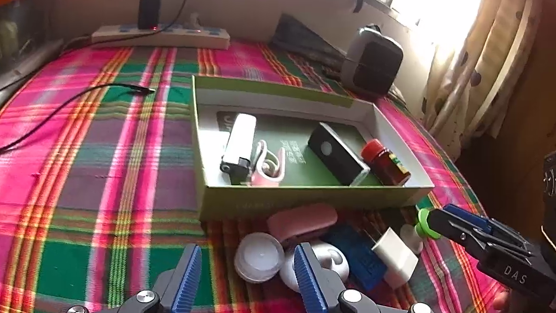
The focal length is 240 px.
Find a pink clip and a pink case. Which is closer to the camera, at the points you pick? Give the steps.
Pink clip: at (267, 171), depth ≈ 18.4 cm
Pink case: at (302, 220), depth ≈ 15.3 cm
Comparison: 15.3 < 18.4
Answer: pink case
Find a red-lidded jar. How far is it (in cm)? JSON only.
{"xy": [385, 163], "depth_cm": 21.6}
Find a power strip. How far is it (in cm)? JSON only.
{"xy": [160, 34], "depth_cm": 34.5}
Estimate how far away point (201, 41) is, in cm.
37.4
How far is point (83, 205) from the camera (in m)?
0.142
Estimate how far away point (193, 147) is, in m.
0.198
